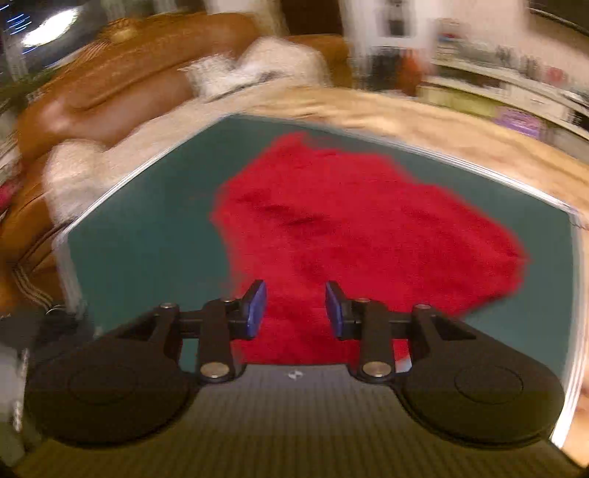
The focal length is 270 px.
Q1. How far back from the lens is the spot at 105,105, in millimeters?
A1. Approximately 1078 millimetres.

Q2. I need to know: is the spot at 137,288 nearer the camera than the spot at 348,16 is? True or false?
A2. True.

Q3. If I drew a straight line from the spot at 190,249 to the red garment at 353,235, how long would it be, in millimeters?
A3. Approximately 202 millimetres.

